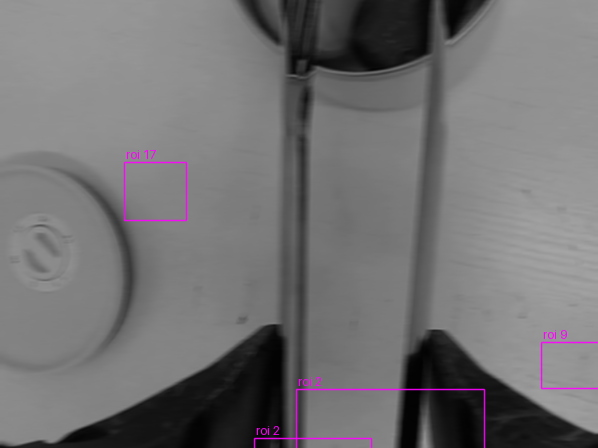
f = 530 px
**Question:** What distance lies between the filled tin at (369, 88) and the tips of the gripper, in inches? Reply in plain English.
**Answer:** Distance from the fingertips to the filled tin at (369, 88): 4.8 inches.

